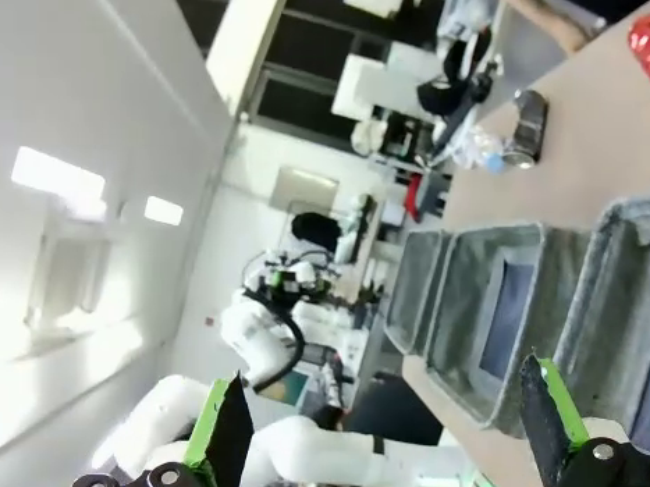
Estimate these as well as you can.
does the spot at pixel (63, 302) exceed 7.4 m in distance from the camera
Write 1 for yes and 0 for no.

0

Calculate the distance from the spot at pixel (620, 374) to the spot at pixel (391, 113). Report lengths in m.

5.00

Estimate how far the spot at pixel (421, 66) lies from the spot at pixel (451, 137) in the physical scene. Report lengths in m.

3.93

